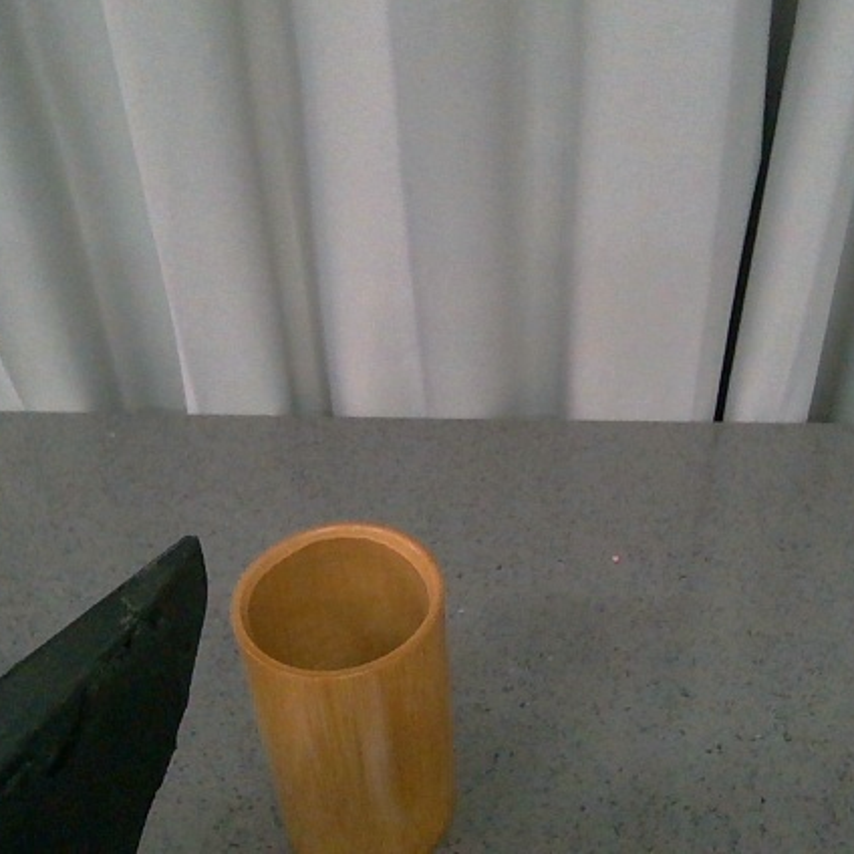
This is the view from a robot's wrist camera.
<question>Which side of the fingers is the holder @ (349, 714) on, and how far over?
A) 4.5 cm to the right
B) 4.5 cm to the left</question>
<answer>B)</answer>
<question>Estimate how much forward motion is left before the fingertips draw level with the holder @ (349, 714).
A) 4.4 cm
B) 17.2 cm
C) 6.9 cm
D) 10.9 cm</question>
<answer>D)</answer>
